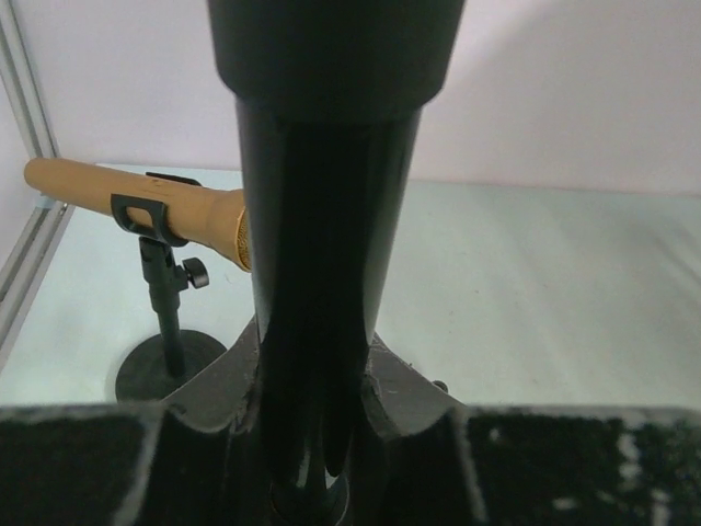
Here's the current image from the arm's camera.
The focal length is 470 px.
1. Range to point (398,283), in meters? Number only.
0.603
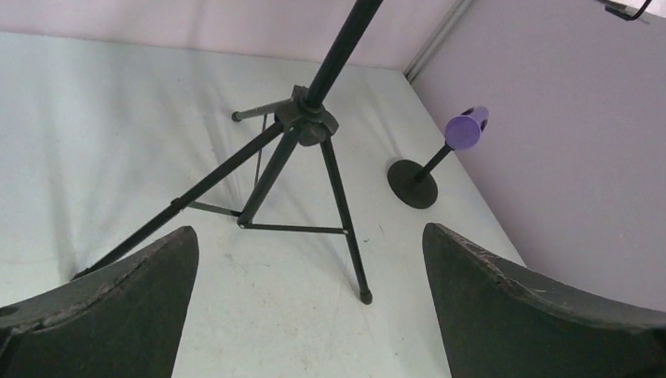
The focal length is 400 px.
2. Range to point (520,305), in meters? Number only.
0.082
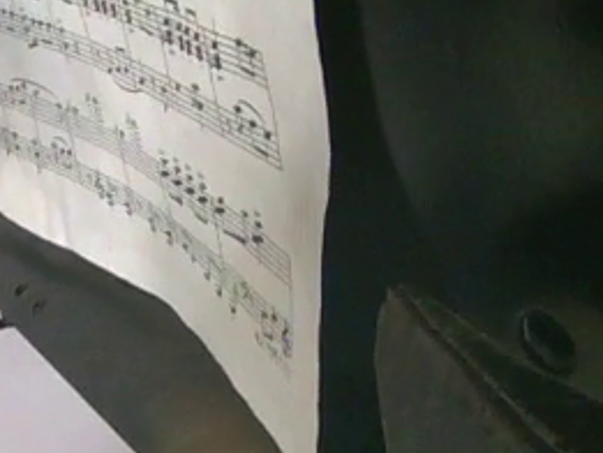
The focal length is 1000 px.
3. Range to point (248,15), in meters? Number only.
0.166
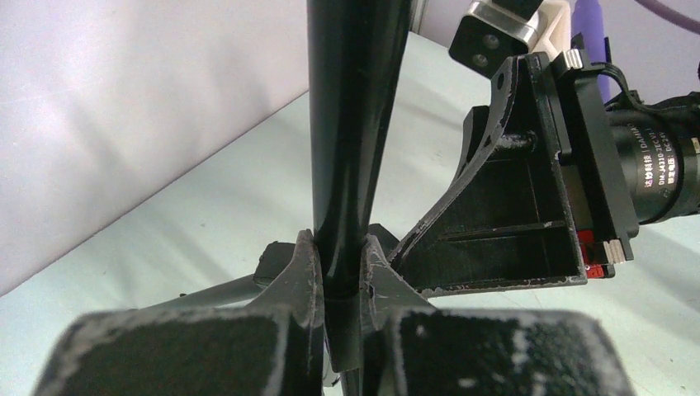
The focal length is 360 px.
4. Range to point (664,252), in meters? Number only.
0.480
